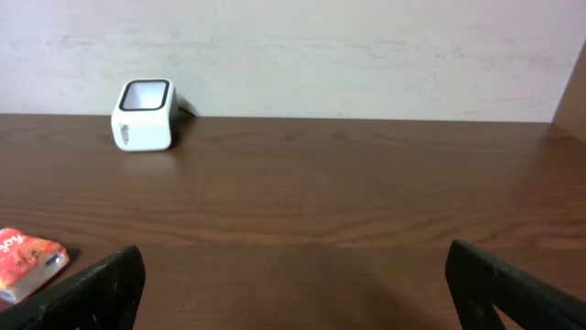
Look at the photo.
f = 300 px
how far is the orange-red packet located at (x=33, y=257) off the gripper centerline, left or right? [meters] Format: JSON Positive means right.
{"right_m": -0.224}
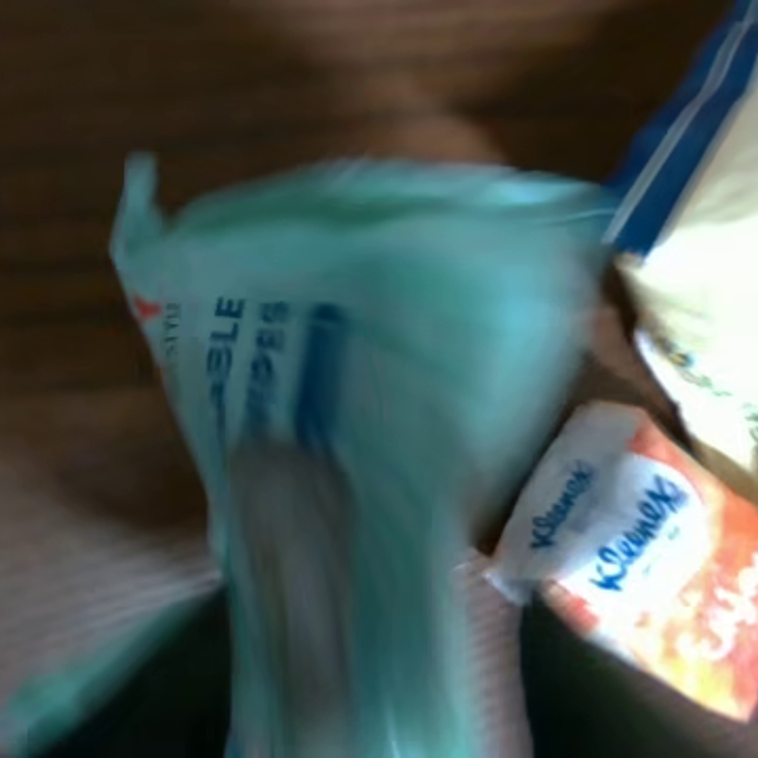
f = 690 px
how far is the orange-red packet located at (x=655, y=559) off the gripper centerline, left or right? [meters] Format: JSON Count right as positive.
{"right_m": 0.061}
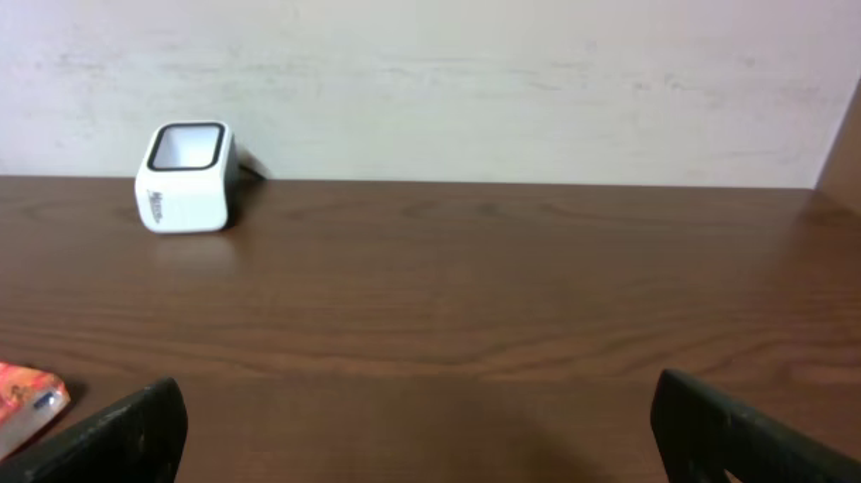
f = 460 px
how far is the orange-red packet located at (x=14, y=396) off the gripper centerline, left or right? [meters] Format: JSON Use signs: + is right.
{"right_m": -0.224}
